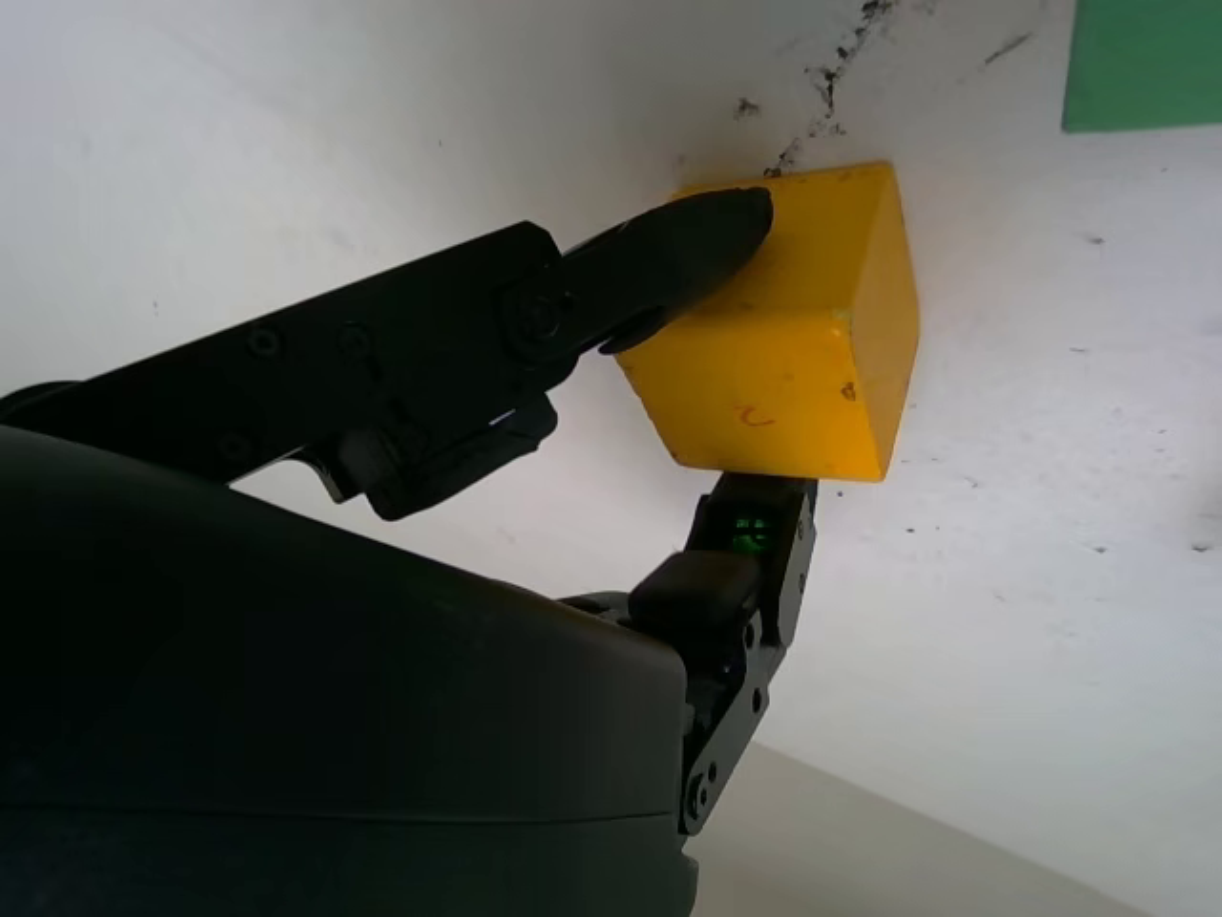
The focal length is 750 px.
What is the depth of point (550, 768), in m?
0.07
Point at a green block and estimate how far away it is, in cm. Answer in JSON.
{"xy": [1146, 56], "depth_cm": 7.5}
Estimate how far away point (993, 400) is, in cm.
19.1
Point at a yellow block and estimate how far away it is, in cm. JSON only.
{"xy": [800, 344], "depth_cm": 13.1}
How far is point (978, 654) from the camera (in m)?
0.33
